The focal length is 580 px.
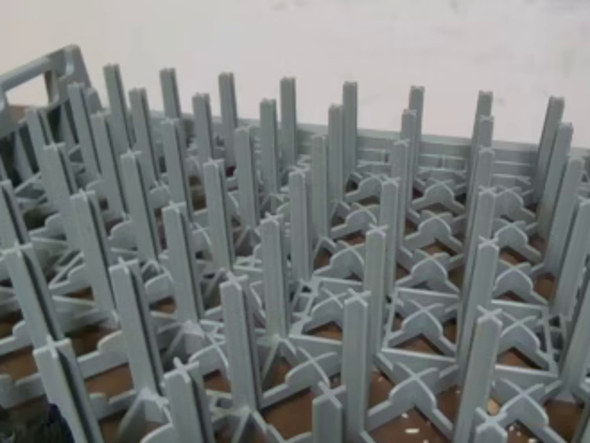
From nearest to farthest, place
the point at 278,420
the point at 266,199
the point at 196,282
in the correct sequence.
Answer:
the point at 278,420
the point at 196,282
the point at 266,199

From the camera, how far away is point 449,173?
0.481m

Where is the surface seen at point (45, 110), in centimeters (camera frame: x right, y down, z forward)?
(-21.2, -9.5, 51.3)

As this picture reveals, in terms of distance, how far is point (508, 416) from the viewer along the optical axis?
0.890ft

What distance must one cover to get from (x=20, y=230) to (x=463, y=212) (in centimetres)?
31.1

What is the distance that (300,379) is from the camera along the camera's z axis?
0.988 ft

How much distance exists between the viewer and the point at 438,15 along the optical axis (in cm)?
54.2

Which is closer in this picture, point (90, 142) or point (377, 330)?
point (377, 330)

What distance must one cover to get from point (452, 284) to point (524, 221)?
96mm

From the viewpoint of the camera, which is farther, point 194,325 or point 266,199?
point 266,199

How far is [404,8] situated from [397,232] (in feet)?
0.868

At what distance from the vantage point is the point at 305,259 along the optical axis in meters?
0.367

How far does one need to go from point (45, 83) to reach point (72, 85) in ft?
0.075

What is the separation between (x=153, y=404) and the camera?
29.1cm

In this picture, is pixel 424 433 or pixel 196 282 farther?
pixel 196 282

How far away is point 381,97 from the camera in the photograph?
59.5 centimetres

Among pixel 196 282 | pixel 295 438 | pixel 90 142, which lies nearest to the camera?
pixel 295 438

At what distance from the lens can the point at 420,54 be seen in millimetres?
564

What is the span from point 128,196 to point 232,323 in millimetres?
166

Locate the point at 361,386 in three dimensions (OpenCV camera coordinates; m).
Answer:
(0.030, 0.073, 0.255)

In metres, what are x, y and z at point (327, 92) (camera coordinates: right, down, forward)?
(0.034, -0.133, 0.605)

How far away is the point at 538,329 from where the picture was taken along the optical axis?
1.060ft

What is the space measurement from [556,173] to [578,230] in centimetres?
10.6
